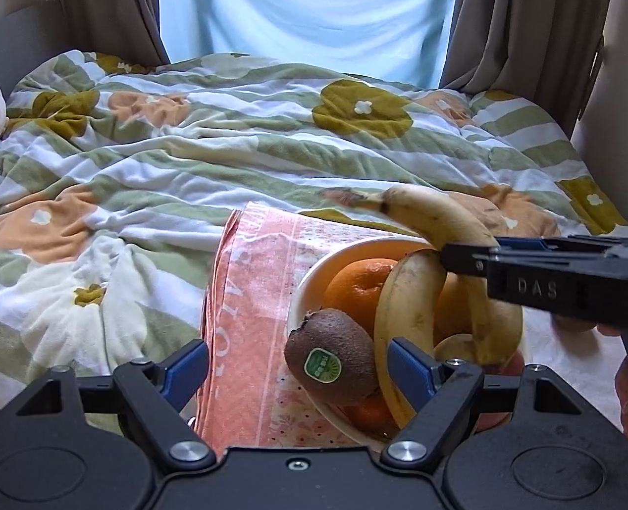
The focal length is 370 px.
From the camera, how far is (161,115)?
2.769 feet

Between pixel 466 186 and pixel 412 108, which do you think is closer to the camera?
pixel 466 186

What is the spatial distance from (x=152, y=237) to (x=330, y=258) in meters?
0.431

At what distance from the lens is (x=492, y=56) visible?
3.285 feet

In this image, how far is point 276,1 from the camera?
1.194 m

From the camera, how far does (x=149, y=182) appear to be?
710 millimetres

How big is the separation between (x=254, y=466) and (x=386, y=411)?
181 millimetres

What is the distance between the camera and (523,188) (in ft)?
2.588

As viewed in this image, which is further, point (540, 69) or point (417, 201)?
point (540, 69)

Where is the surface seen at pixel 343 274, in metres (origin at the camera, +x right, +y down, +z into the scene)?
(0.022, 0.014, 0.265)

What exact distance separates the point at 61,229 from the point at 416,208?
65.8cm

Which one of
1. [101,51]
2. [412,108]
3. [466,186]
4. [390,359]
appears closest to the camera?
[390,359]

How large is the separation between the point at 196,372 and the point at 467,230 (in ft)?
0.597

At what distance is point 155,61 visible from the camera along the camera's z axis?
1230 mm

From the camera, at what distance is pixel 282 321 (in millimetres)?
305

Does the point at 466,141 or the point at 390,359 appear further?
the point at 466,141

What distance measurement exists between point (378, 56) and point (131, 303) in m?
1.315

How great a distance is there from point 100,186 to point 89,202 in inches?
1.82

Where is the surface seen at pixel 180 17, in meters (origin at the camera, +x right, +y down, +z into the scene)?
(-0.539, -0.988, 1.224)

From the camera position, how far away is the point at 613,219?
0.732 meters

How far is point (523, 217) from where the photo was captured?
72.2 centimetres

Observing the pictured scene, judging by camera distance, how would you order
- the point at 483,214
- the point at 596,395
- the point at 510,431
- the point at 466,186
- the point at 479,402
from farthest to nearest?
the point at 466,186 > the point at 483,214 > the point at 596,395 > the point at 479,402 > the point at 510,431

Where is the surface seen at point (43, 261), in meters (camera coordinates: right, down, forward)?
(-0.479, 0.010, 0.527)
